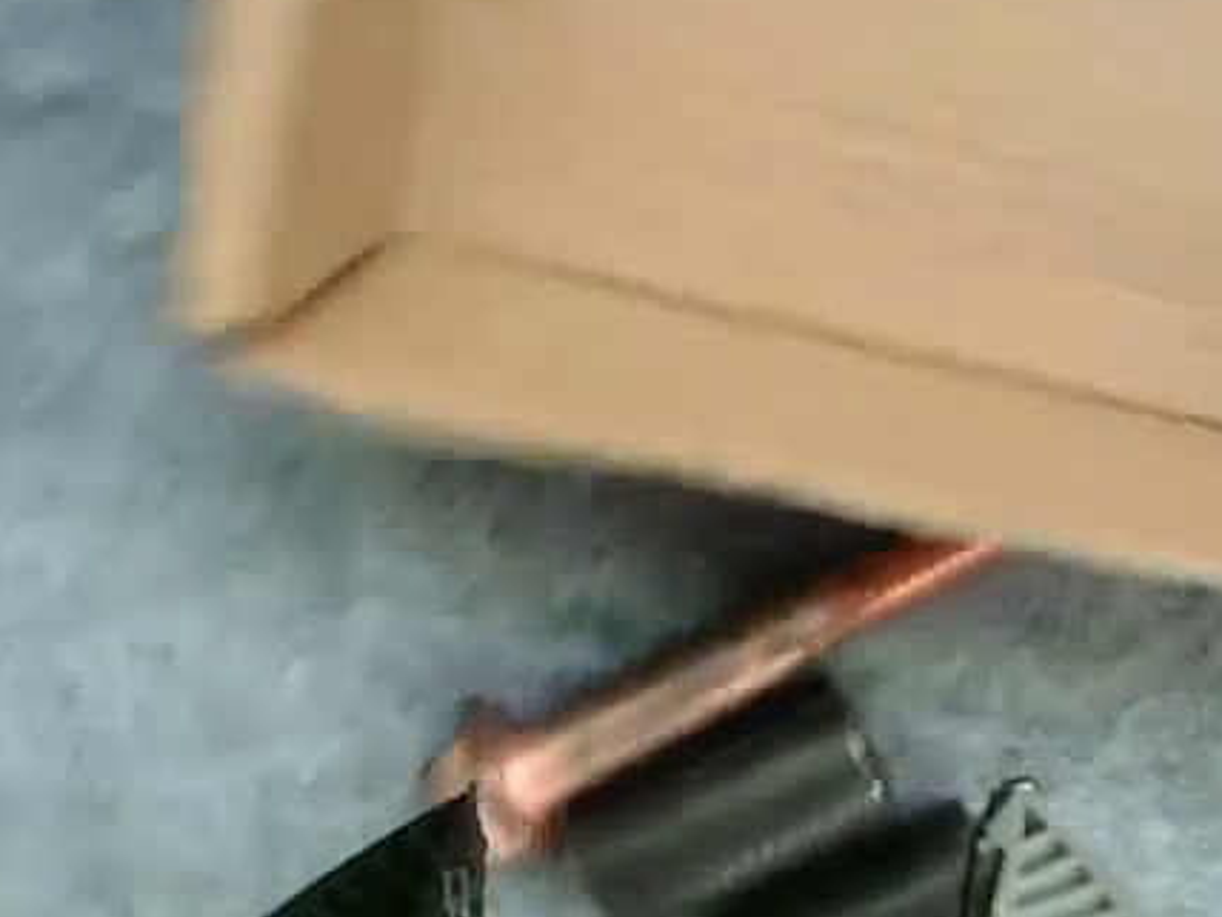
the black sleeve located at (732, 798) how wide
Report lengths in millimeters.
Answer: 17 millimeters
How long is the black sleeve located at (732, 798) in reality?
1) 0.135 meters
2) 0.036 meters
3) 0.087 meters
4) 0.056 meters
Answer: 2
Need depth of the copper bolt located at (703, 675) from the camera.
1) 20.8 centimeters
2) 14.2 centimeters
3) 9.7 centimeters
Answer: 2
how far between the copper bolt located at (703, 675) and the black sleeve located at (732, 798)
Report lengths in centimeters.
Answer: 1.4 centimeters
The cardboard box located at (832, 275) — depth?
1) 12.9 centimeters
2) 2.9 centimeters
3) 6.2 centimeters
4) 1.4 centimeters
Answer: 1
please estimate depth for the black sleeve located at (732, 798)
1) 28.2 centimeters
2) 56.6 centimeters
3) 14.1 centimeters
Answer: 3
